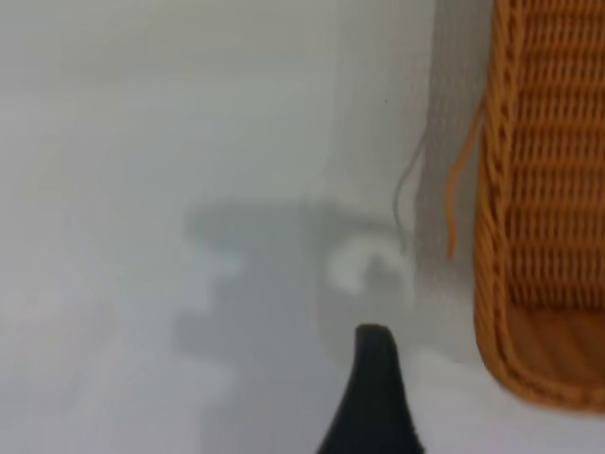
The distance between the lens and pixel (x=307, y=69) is 37.5 cm.
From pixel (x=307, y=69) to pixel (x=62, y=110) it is 15.8 cm.
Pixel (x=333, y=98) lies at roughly 37.4 cm from the camera.
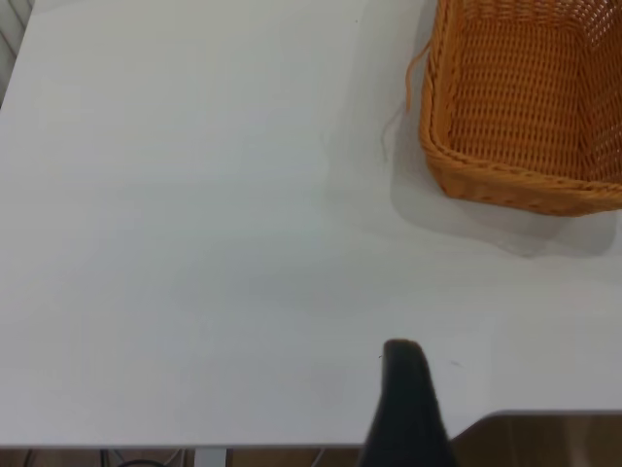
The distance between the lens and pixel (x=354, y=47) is 64.2 cm.
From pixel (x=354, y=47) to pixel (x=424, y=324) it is 31.5 cm.
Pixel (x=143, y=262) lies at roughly 52.3 cm from the camera.
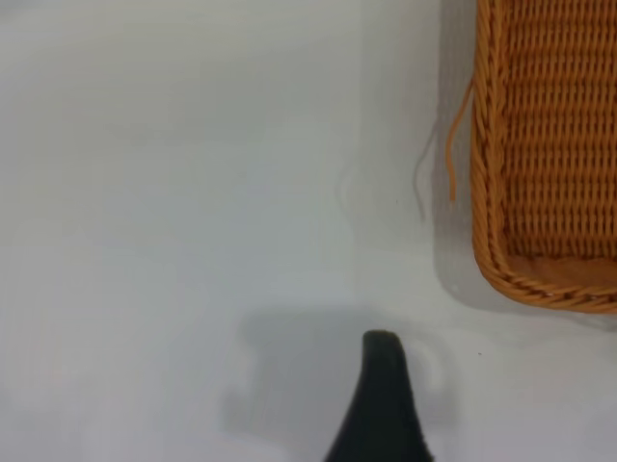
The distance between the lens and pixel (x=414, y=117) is 46.8 cm.
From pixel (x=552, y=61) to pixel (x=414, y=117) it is 11.1 cm.
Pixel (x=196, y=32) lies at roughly 49.1 cm from the camera.
